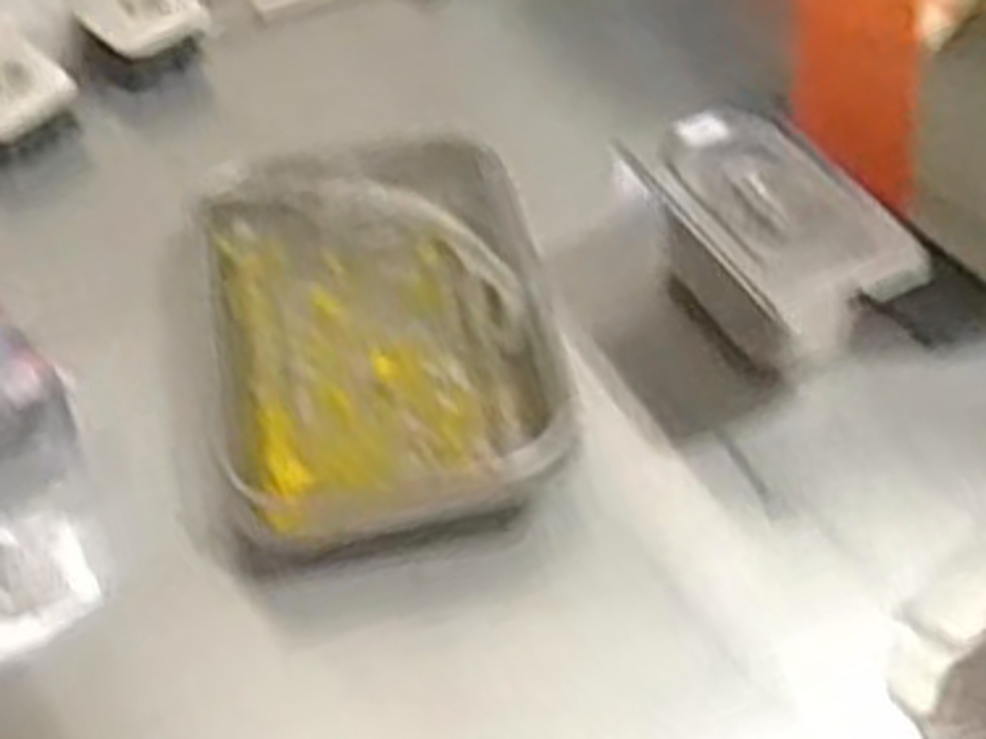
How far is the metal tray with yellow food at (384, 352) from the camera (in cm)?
101.3
